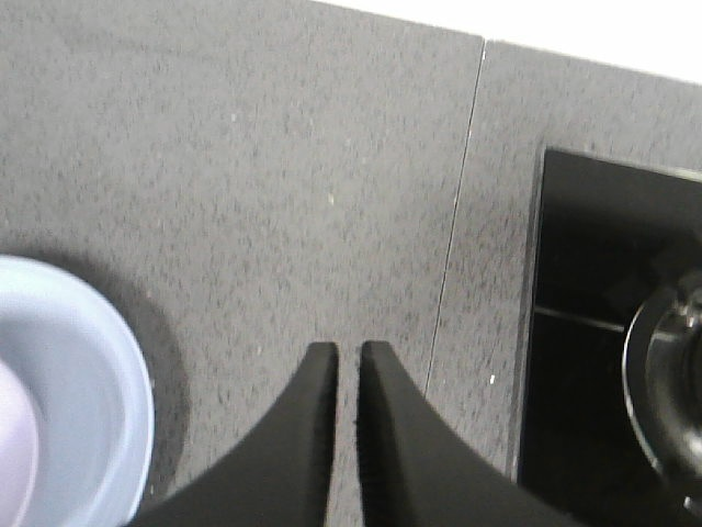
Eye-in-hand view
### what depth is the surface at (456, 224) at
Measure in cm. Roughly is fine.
40

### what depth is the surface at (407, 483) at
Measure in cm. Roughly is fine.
7

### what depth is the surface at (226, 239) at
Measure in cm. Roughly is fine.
38

